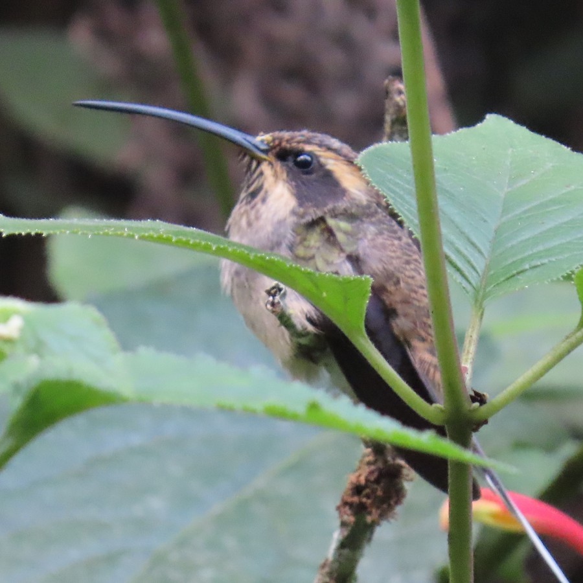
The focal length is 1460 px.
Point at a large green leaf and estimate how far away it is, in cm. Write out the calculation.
Pixel: (272, 400)
Edges: (129, 365), (486, 462)
Size in pixels = √((486 - 129)² + (462 - 365)²) = 370 px
True size ≈ 5.2 cm
Depth = focal length × true size / size in pixels = 1460 × 5.2 / 370 = 20.5 cm
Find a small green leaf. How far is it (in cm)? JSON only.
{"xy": [510, 203], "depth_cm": 26.2}
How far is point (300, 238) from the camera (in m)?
0.366
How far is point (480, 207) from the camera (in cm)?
26.0
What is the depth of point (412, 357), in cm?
33.0
